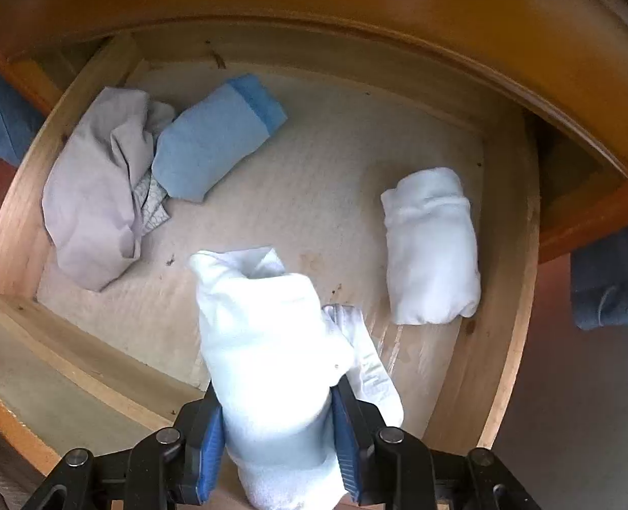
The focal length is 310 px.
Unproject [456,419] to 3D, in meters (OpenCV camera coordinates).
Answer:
(0.091, 0.096, 0.156)

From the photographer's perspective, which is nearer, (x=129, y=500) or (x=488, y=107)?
(x=129, y=500)

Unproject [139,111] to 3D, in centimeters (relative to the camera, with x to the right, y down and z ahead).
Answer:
(-13.6, -12.2, 20.4)

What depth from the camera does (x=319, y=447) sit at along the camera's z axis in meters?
0.092

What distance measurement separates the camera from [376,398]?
12.0cm

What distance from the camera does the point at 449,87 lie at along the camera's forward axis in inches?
8.53

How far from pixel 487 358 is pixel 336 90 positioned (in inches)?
9.70

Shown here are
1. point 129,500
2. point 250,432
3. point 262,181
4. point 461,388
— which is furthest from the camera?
point 262,181

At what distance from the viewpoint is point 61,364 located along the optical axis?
0.435 feet

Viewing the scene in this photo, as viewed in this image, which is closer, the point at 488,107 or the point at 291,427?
the point at 291,427

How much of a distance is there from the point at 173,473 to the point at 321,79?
0.994 feet

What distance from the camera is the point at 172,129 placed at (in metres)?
0.195

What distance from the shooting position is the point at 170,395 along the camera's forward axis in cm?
15.6

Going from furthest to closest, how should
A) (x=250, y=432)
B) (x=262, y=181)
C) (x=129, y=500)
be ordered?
(x=262, y=181) → (x=250, y=432) → (x=129, y=500)

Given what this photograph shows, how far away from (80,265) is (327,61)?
10.65 inches

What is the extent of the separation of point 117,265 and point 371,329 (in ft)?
0.631

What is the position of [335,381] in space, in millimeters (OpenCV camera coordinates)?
(8, 44, 101)

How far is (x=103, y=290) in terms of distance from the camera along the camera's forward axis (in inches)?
8.01

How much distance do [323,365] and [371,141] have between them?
201mm

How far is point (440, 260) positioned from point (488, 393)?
0.081m

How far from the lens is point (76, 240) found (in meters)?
0.190

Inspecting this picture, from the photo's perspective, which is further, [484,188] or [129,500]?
[484,188]

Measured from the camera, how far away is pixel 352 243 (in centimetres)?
21.9
